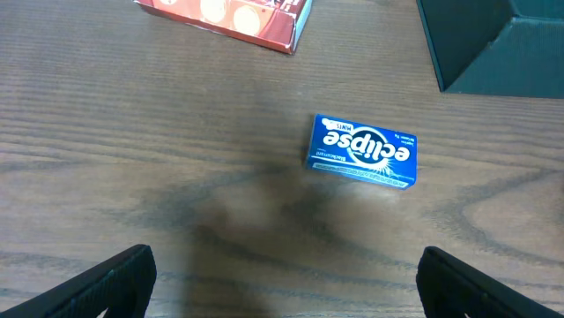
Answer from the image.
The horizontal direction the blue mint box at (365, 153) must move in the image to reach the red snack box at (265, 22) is left.
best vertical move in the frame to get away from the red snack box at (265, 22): down
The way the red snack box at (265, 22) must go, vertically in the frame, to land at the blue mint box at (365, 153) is down.
